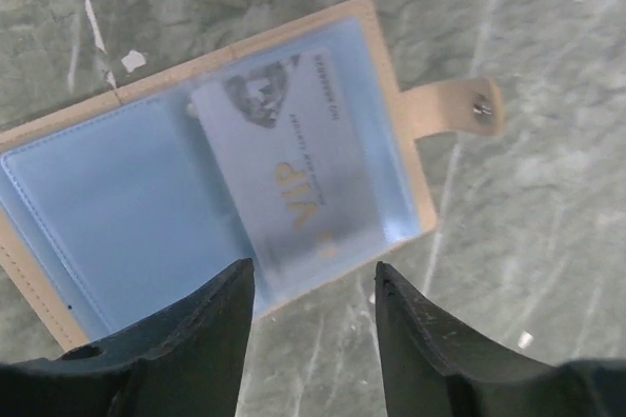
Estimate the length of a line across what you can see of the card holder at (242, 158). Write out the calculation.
Actual span ≈ 18.5 cm
Opposite edges: (8, 270), (493, 85)
Span in the image = √((493 − 8)² + (270 − 85)²) = 519 px
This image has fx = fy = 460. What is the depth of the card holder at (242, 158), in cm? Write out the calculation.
Depth = focal length × actual span / span in the image = 460 × 18.5 / 519 = 16.4 cm
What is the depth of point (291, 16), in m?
0.170
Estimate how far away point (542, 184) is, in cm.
23.6
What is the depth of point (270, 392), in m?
0.209
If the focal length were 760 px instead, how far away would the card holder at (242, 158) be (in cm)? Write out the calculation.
Depth = focal length × actual span / span in the image = 760 × 18.5 / 519 = 27.1 cm
